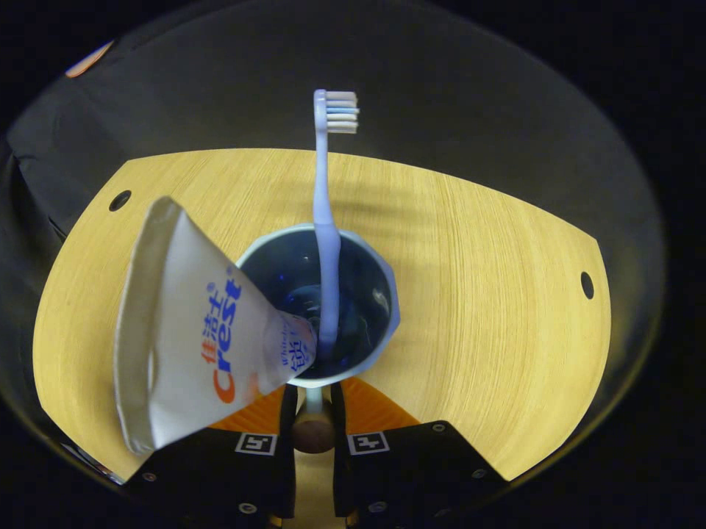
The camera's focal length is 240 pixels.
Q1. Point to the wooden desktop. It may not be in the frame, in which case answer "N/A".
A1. [497, 294]

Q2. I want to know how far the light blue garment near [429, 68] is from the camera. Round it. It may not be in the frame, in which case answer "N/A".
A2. N/A

